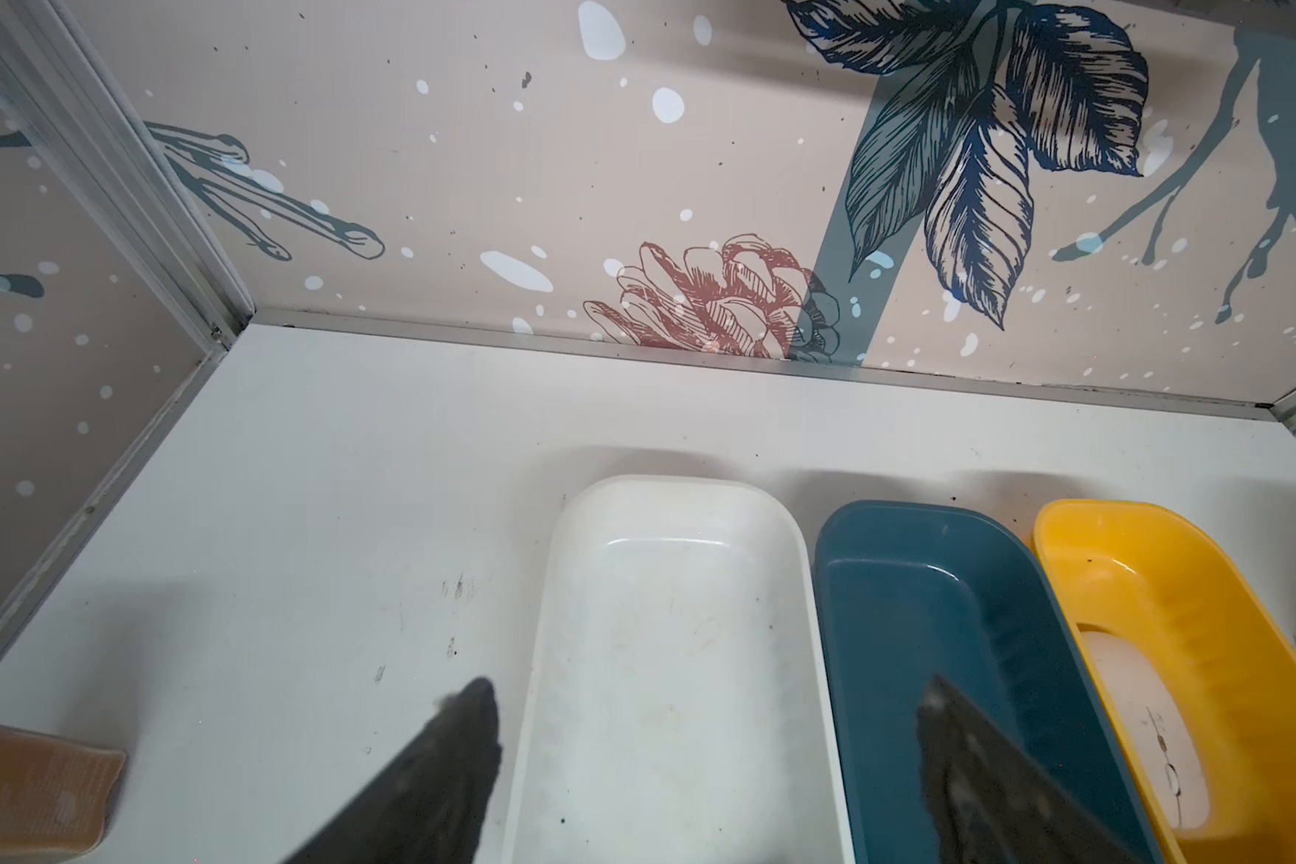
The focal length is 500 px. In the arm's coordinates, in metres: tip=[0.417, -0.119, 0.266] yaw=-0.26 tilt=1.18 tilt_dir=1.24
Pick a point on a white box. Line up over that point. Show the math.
White box: at (658, 635)
Spot straight below the gripper: (628, 813)
Offset right in the picture ≈ 0.011 m
Offset up in the picture ≈ 0.091 m
Picture right, in the arm's axes = (cos(yaw), sin(yaw)) = (cos(-0.26), sin(-0.26)) = (0.966, -0.257)
Picture up, in the arm's axes = (-sin(yaw), cos(yaw)) = (0.257, 0.966)
Move = offset right × picture right + offset up × picture up = 0.011 × (0.966, -0.257) + 0.091 × (0.257, 0.966) = (0.034, 0.085) m
New position = tip + move = (0.417, -0.119) + (0.034, 0.085) = (0.451, -0.034) m
Length of the move = √(0.034² + 0.085²) = 0.092 m
Already lined up (within 0.02 m)? 0.092 ≥ 0.02, so no
